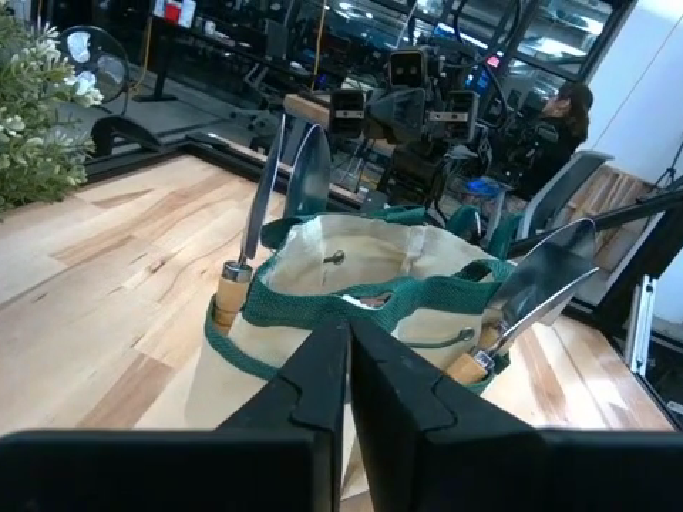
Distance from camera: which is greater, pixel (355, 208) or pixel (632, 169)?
Pixel (632, 169) is deeper.
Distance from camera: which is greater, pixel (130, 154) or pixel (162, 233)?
Pixel (130, 154) is deeper.
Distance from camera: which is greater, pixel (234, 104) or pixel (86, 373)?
Pixel (234, 104) is deeper.
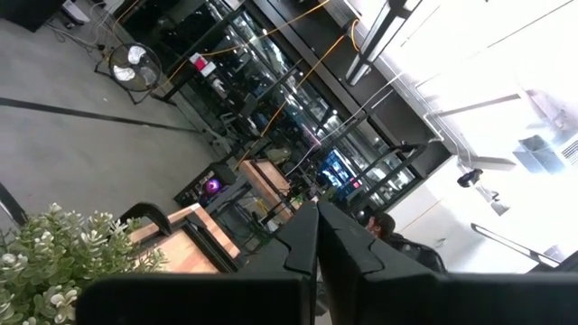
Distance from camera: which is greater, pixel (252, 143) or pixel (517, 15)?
Pixel (252, 143) is deeper.
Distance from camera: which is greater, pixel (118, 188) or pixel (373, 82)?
Pixel (373, 82) is deeper.
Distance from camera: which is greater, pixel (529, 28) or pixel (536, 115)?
Pixel (536, 115) is deeper.
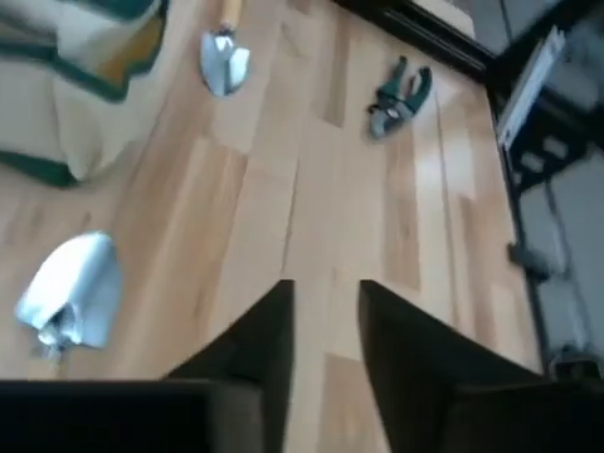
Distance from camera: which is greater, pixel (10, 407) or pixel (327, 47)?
Pixel (327, 47) is deeper.
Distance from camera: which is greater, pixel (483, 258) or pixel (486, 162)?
Pixel (486, 162) is deeper.
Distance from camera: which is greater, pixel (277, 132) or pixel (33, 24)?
Pixel (277, 132) is deeper.
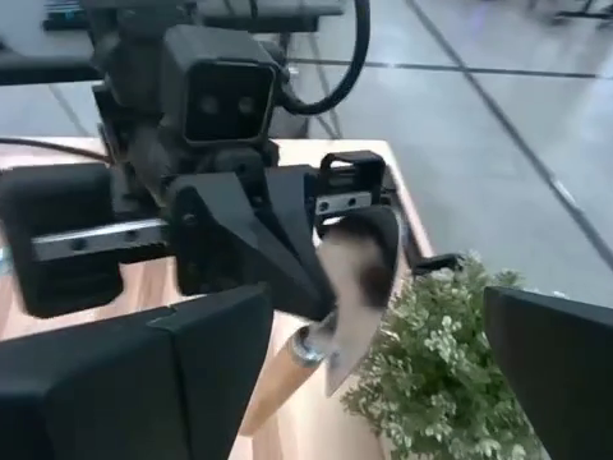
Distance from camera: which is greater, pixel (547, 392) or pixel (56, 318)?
Pixel (56, 318) is deeper.
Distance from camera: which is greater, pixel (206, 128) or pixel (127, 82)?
Pixel (127, 82) is deeper.
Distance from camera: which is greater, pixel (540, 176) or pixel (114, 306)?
Pixel (540, 176) is deeper.
